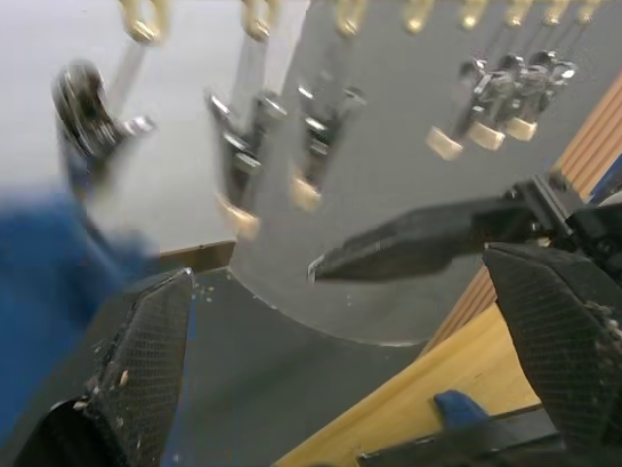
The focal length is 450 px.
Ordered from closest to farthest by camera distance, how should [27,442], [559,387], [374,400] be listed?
1. [27,442]
2. [559,387]
3. [374,400]

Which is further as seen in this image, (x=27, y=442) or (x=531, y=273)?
(x=531, y=273)

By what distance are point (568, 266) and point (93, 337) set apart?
0.281 ft

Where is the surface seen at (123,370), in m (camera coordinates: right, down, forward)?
(-0.029, 0.021, 0.069)

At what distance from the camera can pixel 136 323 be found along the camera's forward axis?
0.250 ft

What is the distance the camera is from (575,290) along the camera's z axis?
7.5 centimetres

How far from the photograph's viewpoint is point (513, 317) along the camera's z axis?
0.098 m

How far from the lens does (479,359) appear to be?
1.292 ft

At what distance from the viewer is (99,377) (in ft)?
0.212

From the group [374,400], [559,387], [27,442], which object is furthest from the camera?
[374,400]

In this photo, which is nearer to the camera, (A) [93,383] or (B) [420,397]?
(A) [93,383]

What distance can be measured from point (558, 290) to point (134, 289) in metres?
0.080

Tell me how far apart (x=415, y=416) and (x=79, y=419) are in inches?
11.84

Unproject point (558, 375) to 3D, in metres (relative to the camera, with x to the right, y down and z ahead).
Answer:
(0.044, 0.025, 0.079)

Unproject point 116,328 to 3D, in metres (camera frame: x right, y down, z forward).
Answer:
(-0.033, 0.016, 0.075)

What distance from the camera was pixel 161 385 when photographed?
3.20 inches

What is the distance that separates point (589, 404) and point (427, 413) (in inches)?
10.99

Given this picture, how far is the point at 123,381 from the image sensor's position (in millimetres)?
69

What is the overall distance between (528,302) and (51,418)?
0.085 metres

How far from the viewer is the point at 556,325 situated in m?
0.079

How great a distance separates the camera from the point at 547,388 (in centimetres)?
8.3

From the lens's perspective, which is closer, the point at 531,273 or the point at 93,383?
the point at 93,383

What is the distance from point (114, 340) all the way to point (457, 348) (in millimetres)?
368
